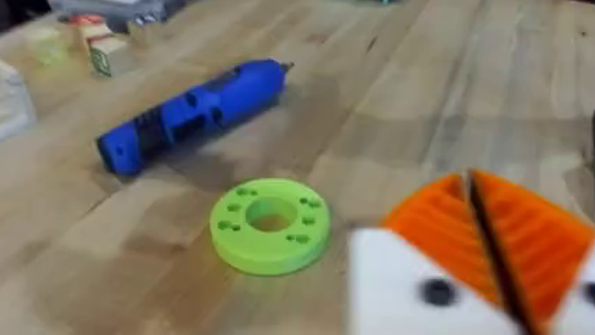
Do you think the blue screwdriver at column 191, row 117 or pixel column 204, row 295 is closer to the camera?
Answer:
Pixel column 204, row 295 is nearer the lens.
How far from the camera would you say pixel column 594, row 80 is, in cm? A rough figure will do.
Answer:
I'd say 60 cm.
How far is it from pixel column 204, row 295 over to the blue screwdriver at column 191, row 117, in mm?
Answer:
Somewhere around 175 mm.
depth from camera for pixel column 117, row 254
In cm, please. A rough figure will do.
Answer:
It's 38 cm away.
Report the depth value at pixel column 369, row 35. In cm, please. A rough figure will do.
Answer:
About 69 cm from the camera.
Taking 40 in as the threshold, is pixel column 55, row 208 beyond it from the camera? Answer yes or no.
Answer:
no
